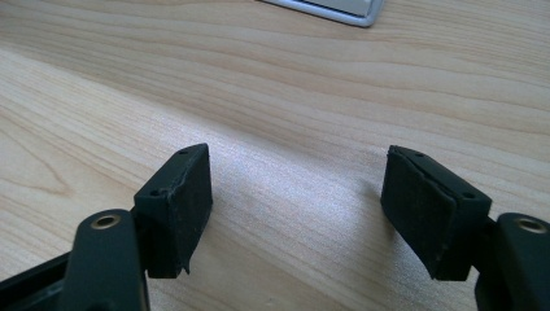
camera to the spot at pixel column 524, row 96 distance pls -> The range from the camera to the spot at pixel column 524, row 96 is 132 millimeters.
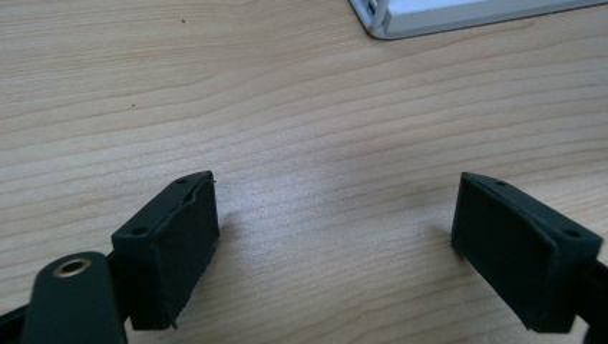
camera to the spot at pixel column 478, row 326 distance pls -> The range from the camera to the spot at pixel column 478, row 326 is 91 millimeters.
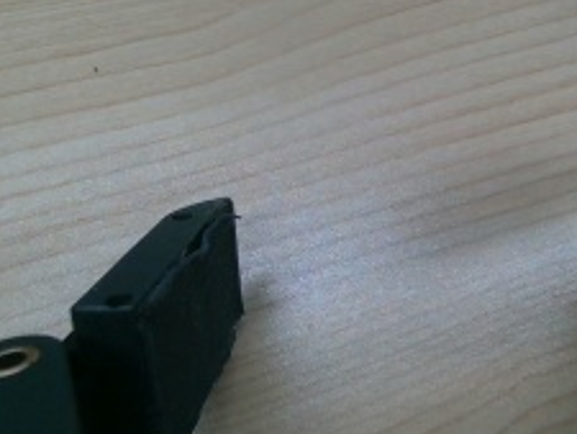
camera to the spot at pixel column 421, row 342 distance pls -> The range from the camera to the spot at pixel column 421, row 342 is 101 millimeters.
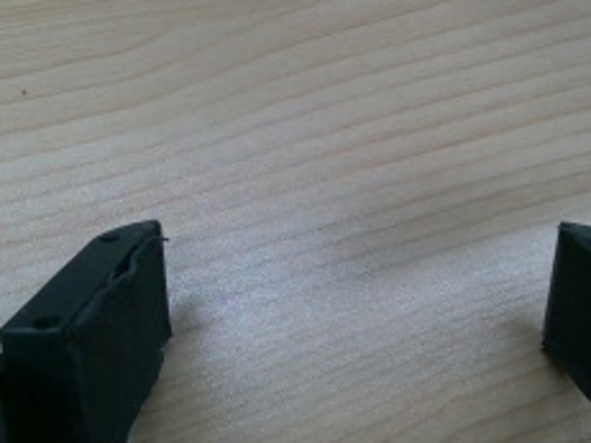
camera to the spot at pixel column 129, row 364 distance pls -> The range from the camera to the spot at pixel column 129, row 364 is 75 millimeters.
